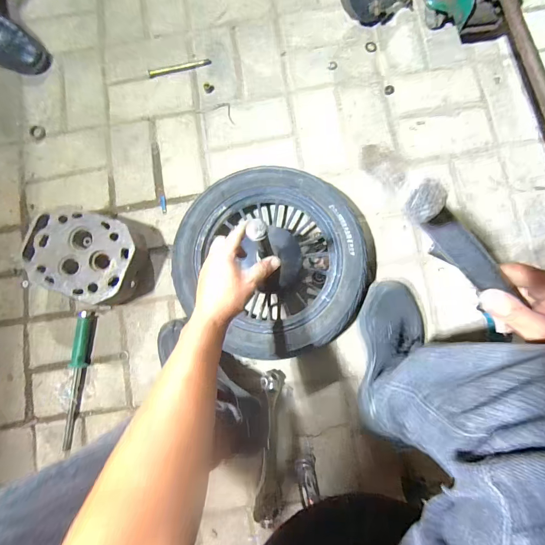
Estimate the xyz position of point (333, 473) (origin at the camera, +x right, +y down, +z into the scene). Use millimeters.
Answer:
(111, 365, 569)

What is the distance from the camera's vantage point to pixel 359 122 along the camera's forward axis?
660mm

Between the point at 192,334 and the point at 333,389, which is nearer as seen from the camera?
the point at 192,334

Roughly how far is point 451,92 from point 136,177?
27.15 inches

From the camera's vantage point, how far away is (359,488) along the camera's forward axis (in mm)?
564

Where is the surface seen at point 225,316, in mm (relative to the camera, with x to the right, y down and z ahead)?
(-55, 51, 365)

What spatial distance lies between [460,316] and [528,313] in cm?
33.4

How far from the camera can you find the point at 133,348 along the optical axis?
2.024ft

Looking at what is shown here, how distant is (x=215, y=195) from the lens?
581 millimetres

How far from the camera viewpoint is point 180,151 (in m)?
0.670

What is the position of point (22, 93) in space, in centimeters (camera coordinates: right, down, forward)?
(-56.7, -40.7, 71.1)

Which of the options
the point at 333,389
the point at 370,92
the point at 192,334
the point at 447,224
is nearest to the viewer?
the point at 447,224

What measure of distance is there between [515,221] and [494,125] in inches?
8.00

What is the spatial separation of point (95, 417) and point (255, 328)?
1.199ft

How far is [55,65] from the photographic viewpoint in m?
0.711

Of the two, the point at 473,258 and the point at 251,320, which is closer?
the point at 473,258

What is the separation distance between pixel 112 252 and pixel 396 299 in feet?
1.690

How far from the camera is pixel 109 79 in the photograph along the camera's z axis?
703mm

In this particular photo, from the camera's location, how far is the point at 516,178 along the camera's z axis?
624 mm

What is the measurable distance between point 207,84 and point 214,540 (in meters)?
0.892

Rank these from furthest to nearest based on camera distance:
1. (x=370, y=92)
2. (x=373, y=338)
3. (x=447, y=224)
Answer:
1. (x=370, y=92)
2. (x=373, y=338)
3. (x=447, y=224)

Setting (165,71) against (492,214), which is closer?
(492,214)

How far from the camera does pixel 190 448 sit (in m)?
0.265
